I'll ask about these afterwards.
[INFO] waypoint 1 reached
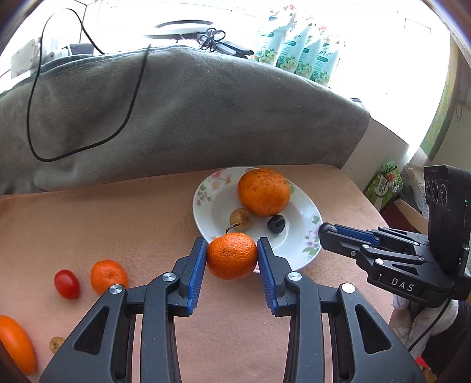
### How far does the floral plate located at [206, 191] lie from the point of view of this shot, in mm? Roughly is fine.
~239 millimeters.

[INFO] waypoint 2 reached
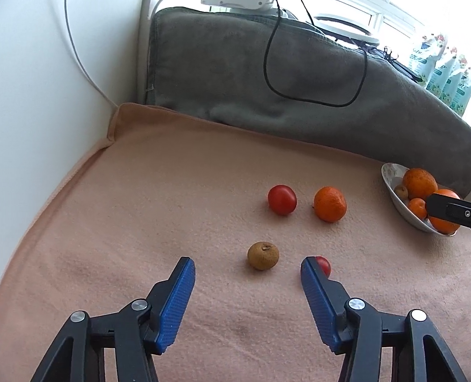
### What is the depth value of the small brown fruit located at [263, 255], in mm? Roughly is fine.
~174 millimeters.

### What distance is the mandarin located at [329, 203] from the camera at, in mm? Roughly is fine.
~226 millimeters.

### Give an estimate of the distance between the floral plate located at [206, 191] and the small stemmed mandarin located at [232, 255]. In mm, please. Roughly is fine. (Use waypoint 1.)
~143 millimeters.

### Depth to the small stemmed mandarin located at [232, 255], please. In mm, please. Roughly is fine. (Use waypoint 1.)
~106 millimeters.

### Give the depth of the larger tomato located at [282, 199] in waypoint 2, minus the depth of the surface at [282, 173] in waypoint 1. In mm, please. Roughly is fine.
-108 millimeters.

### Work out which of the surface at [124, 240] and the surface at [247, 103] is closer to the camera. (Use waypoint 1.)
The surface at [124, 240].

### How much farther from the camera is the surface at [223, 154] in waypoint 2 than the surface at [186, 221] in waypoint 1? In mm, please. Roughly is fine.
81 millimeters.

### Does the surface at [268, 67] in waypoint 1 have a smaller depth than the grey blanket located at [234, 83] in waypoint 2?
Yes.

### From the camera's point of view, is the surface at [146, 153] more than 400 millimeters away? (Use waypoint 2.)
No.

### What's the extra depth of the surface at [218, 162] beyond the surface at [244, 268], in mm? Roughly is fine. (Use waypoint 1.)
~170 millimeters.

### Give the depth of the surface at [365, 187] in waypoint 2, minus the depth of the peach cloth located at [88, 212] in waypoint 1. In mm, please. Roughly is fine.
115 millimeters.

